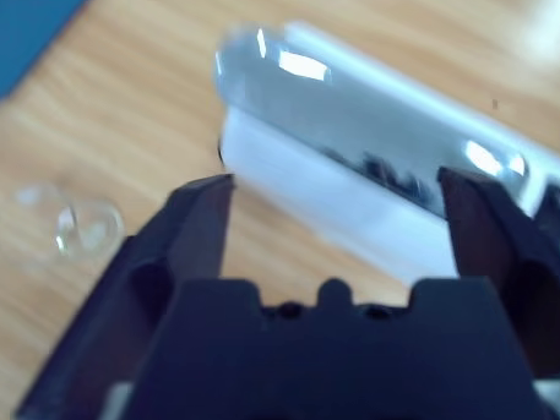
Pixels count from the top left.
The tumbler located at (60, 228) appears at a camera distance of 43 cm.
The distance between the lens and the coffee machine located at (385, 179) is 18 cm.
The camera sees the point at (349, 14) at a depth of 42 cm.
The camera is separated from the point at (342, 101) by 18 cm.
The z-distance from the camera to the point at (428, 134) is 17 cm.
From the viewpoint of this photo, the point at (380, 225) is 19 cm away.
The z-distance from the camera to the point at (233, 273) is 40 cm.
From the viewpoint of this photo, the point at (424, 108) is 18 cm away.
